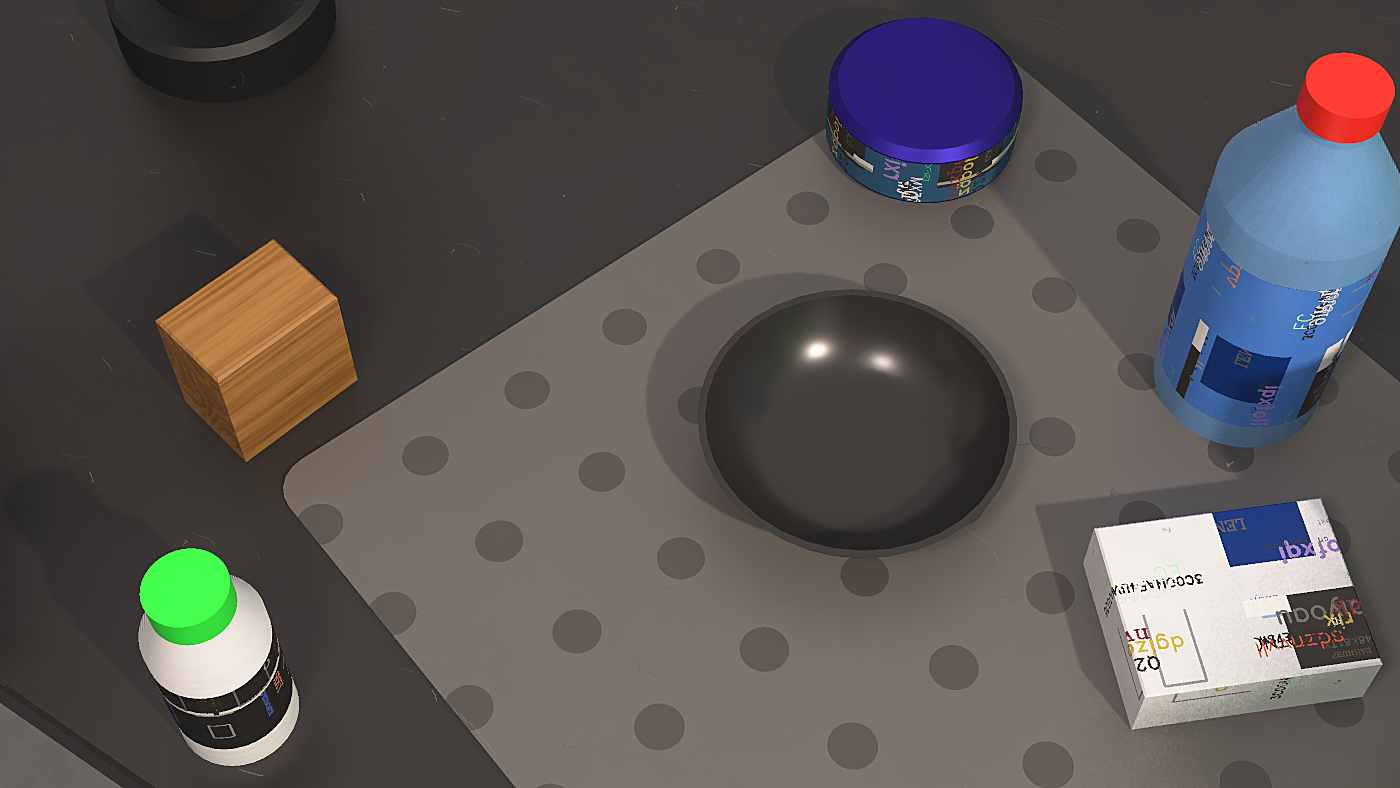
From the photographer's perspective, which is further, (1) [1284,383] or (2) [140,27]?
(2) [140,27]

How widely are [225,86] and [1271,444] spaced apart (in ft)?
1.579

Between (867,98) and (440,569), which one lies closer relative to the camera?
(440,569)

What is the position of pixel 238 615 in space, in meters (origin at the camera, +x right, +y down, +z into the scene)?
(-0.157, 0.075, 0.694)

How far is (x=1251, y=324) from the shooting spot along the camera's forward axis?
760 mm

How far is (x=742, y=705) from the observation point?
761 millimetres

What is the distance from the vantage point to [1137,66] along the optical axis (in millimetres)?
942

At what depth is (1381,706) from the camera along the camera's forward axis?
0.761 meters

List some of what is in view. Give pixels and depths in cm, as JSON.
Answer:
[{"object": "block", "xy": [258, 349], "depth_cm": 78.2}, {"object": "bottle", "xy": [215, 659], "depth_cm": 69.1}]

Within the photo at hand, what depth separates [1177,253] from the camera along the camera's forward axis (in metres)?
0.879

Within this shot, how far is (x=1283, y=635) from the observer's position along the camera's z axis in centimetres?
74.5

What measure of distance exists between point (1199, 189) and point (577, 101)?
28.2 centimetres

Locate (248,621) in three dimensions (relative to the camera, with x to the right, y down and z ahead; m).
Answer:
(-0.155, 0.078, 0.698)

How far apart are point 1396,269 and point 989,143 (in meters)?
0.184

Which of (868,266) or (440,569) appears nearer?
(440,569)

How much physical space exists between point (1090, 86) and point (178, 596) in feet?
1.586

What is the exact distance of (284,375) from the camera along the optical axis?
0.804m

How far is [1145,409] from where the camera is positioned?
83.5cm
